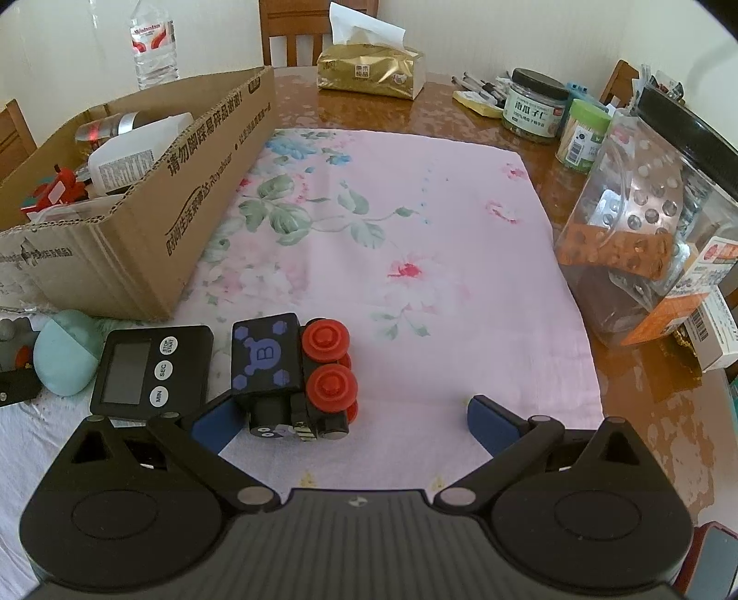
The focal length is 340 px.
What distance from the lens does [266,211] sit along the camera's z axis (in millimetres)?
230

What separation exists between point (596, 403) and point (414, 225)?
0.526 ft

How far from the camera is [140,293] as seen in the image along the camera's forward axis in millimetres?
145

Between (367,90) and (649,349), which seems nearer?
(649,349)

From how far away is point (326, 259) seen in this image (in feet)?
0.667

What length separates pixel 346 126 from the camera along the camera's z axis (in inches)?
12.55

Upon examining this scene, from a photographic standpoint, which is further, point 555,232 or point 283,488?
point 555,232

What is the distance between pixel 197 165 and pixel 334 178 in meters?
0.114

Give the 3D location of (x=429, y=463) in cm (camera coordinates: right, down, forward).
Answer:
(3.1, 6.3, 13.7)

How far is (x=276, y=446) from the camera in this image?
0.460 ft

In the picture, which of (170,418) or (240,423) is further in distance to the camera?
(240,423)

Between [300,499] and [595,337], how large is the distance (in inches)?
7.84

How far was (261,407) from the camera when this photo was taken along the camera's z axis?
118 mm

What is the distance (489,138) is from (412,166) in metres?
0.133

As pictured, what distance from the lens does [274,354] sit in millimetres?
130

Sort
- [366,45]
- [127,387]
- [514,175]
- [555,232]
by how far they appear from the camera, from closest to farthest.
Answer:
[127,387], [555,232], [514,175], [366,45]

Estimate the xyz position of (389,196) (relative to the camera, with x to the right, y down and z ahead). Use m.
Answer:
(0.023, -0.088, 0.242)

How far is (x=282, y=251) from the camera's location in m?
0.207

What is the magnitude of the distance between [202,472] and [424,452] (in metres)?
0.104

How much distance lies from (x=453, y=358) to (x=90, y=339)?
19.9 cm

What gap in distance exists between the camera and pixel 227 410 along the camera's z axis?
11.4 cm

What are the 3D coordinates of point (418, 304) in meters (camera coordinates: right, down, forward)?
(0.033, -0.006, 0.186)

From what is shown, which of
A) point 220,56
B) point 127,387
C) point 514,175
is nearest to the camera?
point 127,387
